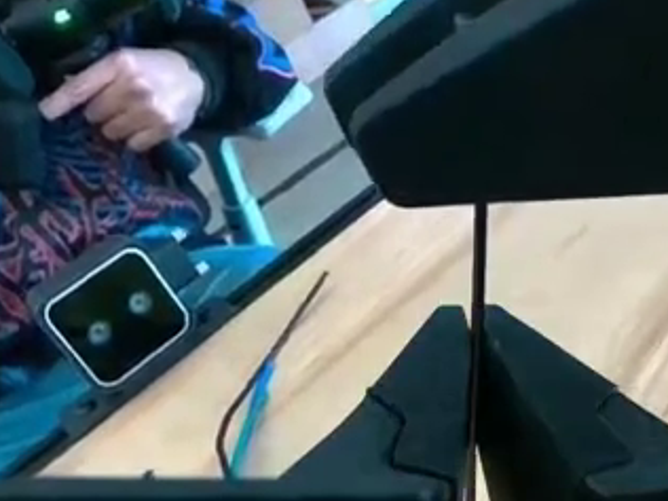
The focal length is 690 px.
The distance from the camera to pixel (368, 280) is 11.6 in.
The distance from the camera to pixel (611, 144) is 2.9 in.
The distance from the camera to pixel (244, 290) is 13.4 in.
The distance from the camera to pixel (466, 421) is 2.8 in.
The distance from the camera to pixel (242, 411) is 10.5 in.
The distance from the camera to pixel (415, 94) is 3.1 in.
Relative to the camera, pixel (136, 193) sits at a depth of 35.5 in.
